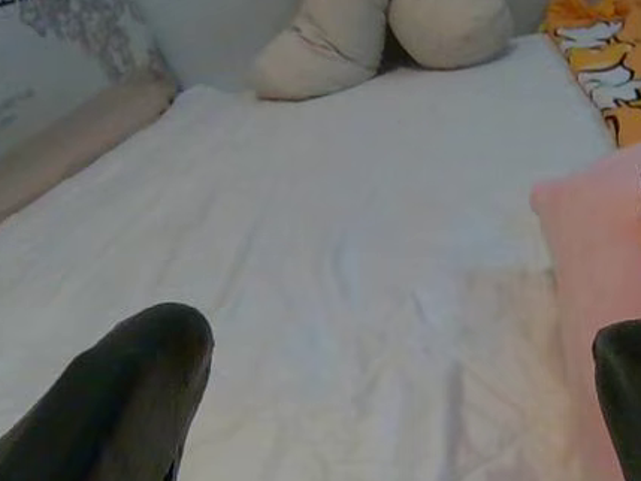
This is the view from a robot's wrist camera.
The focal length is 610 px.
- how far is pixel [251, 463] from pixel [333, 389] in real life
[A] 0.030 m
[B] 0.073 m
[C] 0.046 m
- [B]
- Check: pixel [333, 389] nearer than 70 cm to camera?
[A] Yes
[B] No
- [A]
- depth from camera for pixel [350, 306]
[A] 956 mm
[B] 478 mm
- [B]
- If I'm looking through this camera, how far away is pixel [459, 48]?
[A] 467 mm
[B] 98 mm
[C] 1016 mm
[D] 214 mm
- [C]
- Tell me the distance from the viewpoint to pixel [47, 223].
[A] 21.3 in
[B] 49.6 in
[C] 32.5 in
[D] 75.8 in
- [C]
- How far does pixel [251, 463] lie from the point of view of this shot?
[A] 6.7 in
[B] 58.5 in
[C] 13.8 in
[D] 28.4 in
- [C]
